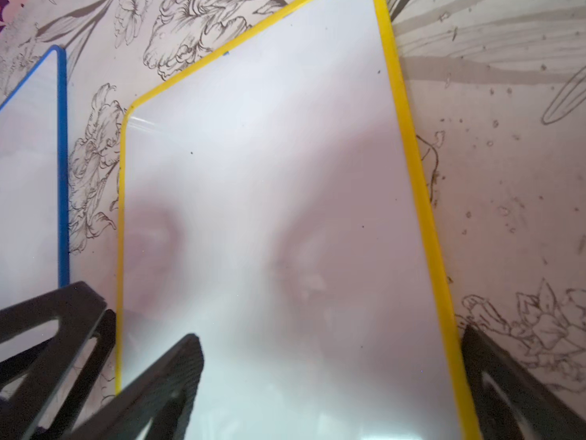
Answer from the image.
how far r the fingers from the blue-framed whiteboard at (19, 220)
38.0 centimetres.
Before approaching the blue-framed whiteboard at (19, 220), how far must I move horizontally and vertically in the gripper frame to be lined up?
33.2 centimetres to the left; 5.9 centimetres down.
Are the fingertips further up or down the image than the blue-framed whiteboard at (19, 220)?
Down.
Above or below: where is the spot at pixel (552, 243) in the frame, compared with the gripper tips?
Above.
